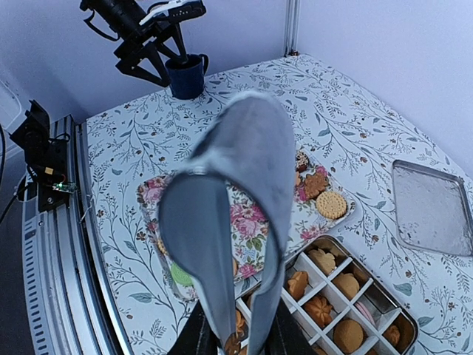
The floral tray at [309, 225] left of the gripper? no
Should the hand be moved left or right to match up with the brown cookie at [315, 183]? right
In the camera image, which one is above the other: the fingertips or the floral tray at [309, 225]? the floral tray at [309, 225]
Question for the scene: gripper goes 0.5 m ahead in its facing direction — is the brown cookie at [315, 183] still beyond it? no
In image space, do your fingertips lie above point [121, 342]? yes
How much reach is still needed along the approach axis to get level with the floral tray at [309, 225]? about 226 mm
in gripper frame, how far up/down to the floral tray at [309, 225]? down by 127 mm
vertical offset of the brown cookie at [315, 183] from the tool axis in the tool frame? down by 88 mm
